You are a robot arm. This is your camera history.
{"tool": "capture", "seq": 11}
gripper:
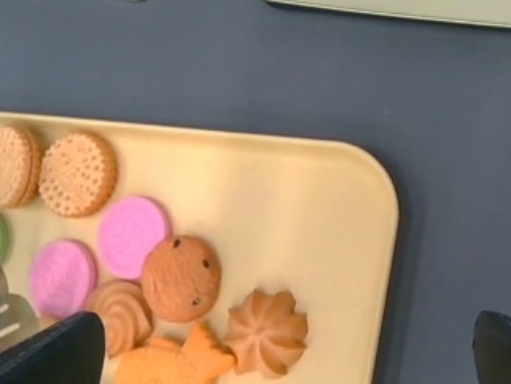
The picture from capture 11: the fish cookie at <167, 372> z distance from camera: 31 cm
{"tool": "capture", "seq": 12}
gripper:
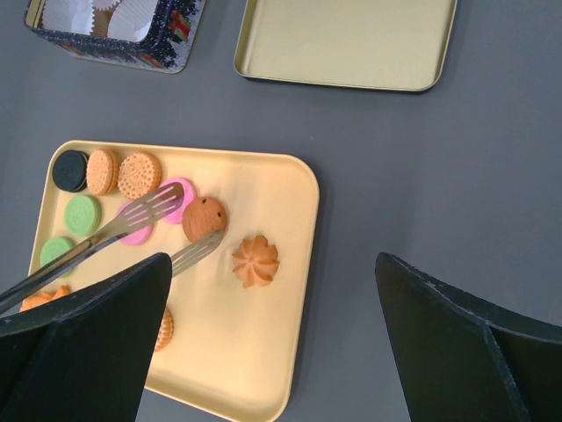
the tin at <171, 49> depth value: 32 cm
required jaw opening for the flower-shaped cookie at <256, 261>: 4 cm
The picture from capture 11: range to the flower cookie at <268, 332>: 30 cm
